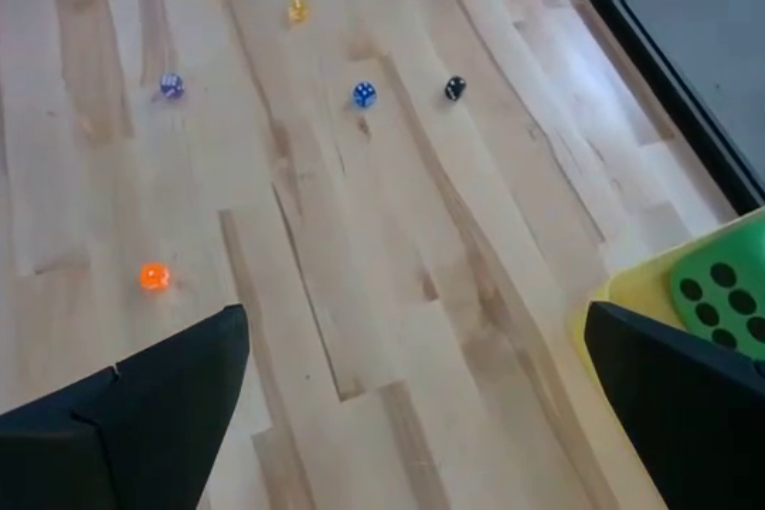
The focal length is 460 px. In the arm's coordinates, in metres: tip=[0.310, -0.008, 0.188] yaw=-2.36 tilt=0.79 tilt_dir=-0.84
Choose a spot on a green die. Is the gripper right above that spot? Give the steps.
Green die: pixel (754, 285)
Going straight down, the gripper lands at: (384, 414)
Offset right in the image ~ 0.222 m
Offset up in the image ~ 0.072 m
Image right, in the arm's axes = (cos(yaw), sin(yaw)) = (cos(-2.36), sin(-2.36)) = (-0.710, -0.704)
Image up, in the arm's axes = (-sin(yaw), cos(yaw)) = (0.704, -0.710)
Move = offset right * image right + offset up * image up = 0.222 * (-0.710, -0.704) + 0.072 * (0.704, -0.710) = (-0.107, -0.207) m
New position = tip + move = (0.310, -0.008) + (-0.107, -0.207) = (0.203, -0.215) m
Length of the move = sqrt((-0.107)**2 + (-0.207)**2) = 0.233 m
Lined up (within 0.02 m)? 0.233 >= 0.02, so no
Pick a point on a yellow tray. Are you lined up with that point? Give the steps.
Yellow tray: pixel (635, 289)
Going straight down, the gripper lands at: (384, 414)
Offset right in the image ~ 0.186 m
Offset up in the image ~ 0.091 m
Image right, in the arm's axes = (cos(yaw), sin(yaw)) = (cos(-2.36), sin(-2.36)) = (-0.710, -0.704)
Image up, in the arm's axes = (-sin(yaw), cos(yaw)) = (0.704, -0.710)
Move = offset right * image right + offset up * image up = 0.186 * (-0.710, -0.704) + 0.091 * (0.704, -0.710) = (-0.068, -0.196) m
New position = tip + move = (0.310, -0.008) + (-0.068, -0.196) = (0.242, -0.204) m
Length of the move = sqrt((-0.068)**2 + (-0.196)**2) = 0.207 m
Lined up (within 0.02 m)? 0.207 >= 0.02, so no
